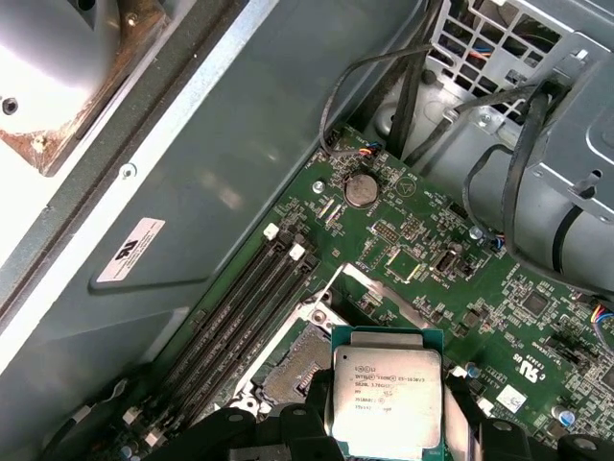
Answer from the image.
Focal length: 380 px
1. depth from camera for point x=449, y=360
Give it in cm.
Roughly 22.1 centimetres.
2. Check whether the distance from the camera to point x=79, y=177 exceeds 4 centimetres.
Yes.
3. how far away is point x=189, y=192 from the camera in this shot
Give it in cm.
Looks like 15.1 centimetres.
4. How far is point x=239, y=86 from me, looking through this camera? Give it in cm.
Depth: 12.9 centimetres.
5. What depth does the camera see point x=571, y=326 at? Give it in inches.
Its depth is about 8.6 inches.
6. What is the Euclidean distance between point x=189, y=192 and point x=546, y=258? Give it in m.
My estimate is 0.212 metres.
